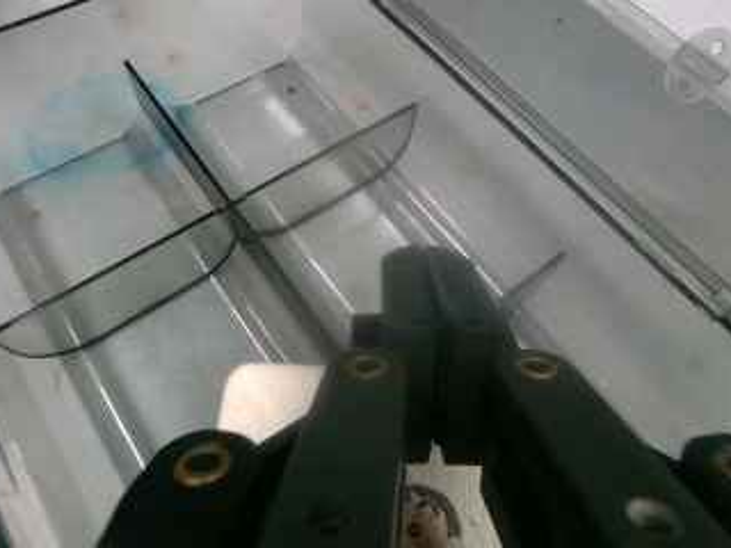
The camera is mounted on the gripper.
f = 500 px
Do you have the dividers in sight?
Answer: Yes.
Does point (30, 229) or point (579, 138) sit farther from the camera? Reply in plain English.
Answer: Looks like point (579, 138).
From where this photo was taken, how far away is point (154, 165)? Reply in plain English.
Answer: 15.8 centimetres from the camera.
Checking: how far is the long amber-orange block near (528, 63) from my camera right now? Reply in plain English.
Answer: I don't see any long amber-orange block in this image.
